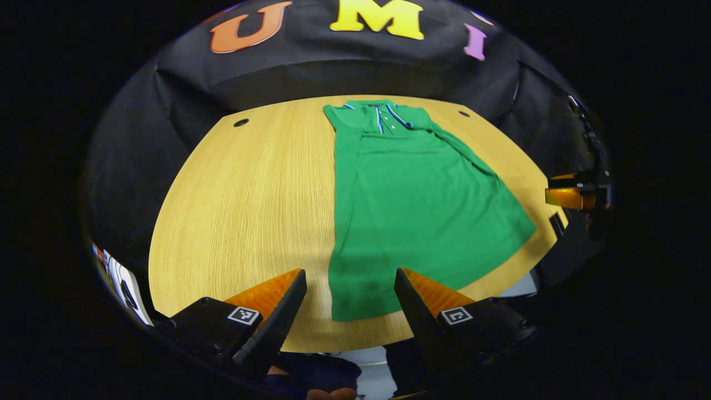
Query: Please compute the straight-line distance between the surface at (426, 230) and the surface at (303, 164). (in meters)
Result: around 0.228 meters
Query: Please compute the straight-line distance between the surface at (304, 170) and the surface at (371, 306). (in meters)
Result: around 0.245 meters
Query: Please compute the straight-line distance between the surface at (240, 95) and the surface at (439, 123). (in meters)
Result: around 0.688 meters
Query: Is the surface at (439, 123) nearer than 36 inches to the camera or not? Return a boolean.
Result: true
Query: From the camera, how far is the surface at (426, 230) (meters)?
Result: around 0.215 meters
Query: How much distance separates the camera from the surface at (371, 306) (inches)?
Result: around 6.2 inches
